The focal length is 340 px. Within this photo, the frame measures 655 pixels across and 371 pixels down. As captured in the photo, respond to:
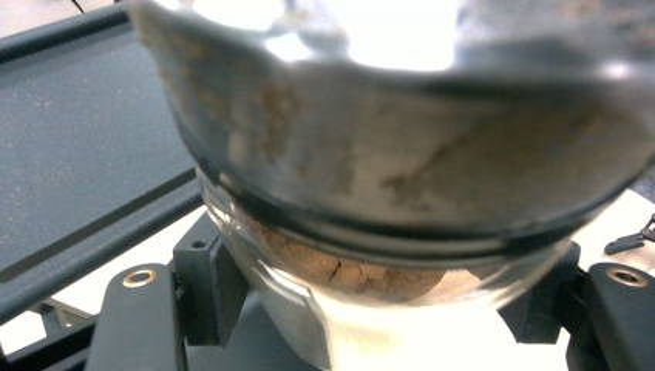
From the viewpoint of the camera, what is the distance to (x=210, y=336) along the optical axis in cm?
7.4

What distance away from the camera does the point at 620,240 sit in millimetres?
437

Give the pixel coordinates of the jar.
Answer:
[386, 192]

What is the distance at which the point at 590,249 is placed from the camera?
0.460 metres

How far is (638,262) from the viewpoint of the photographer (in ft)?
1.422
